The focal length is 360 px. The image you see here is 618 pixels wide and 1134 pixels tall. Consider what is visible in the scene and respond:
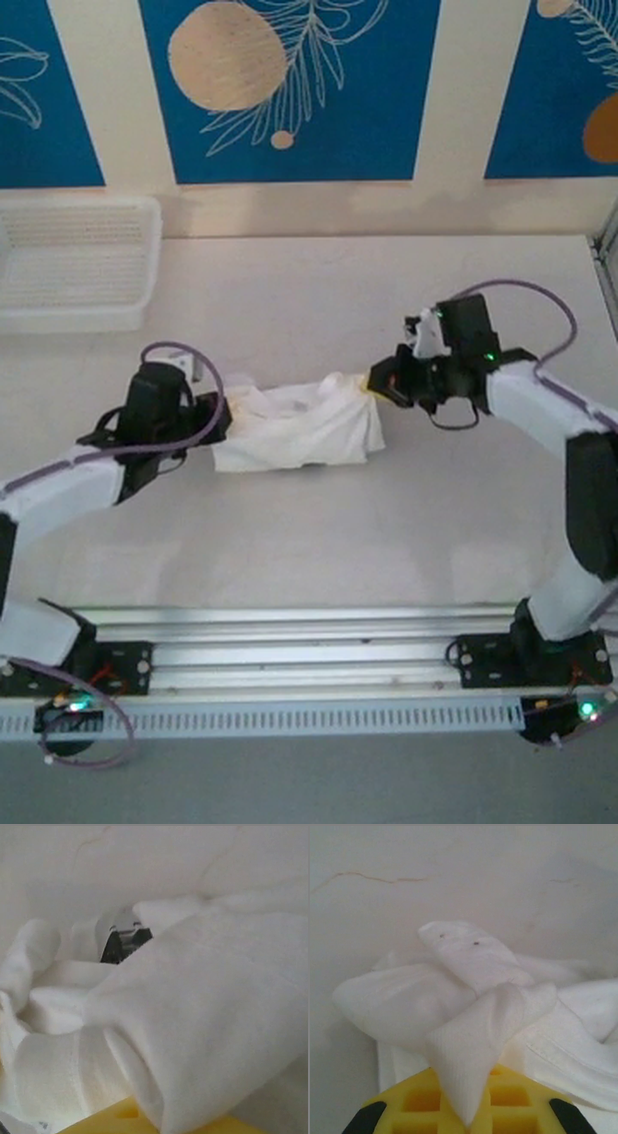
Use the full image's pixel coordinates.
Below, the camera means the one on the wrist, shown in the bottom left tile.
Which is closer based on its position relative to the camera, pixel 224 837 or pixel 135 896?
pixel 224 837

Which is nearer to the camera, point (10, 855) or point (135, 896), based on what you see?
point (135, 896)

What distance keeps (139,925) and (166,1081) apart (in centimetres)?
18.2

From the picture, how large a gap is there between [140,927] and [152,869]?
0.137 feet

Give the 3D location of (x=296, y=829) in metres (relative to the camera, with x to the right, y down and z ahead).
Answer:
(0.067, -0.071, 0.170)

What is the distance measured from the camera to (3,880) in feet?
1.642

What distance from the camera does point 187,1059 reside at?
0.084 m

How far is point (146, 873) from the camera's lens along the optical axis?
0.259 meters

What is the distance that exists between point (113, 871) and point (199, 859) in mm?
95

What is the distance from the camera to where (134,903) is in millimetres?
270

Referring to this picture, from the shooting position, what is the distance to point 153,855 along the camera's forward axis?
0.822 ft

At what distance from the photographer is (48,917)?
0.396 metres

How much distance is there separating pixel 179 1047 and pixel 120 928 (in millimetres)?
198

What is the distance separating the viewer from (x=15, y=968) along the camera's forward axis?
0.801 feet

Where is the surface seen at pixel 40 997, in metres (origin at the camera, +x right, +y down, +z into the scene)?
(-0.075, 0.011, 0.238)

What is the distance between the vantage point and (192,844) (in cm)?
22.2

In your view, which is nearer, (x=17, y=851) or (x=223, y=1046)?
(x=223, y=1046)
